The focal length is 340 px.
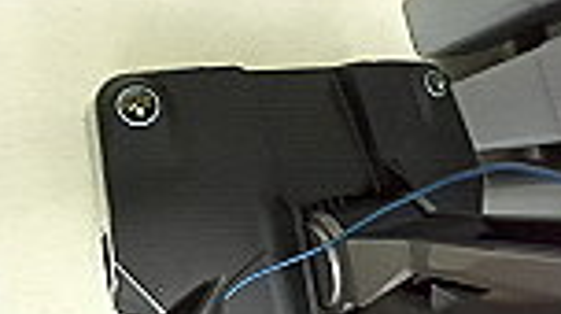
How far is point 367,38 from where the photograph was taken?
98.4 centimetres

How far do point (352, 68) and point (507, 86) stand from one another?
1.586 feet

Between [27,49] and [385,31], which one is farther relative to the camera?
[385,31]

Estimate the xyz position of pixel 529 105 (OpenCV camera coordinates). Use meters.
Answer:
(0.569, -0.119, 0.777)

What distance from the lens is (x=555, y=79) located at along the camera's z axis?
0.724m

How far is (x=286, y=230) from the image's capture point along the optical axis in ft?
1.453

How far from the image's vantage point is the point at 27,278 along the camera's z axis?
59.7cm

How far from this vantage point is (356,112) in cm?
58.6

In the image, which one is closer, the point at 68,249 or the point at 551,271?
the point at 551,271

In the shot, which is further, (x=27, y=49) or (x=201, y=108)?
(x=27, y=49)

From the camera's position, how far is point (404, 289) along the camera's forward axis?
365mm

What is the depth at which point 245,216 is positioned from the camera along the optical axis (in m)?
0.449

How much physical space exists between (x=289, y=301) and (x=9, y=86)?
25.66 inches

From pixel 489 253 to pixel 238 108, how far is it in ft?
1.137

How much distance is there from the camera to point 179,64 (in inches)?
29.81

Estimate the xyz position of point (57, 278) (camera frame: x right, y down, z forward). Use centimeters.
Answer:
(-41.1, 22.4, 61.1)

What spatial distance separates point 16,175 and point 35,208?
0.071 m
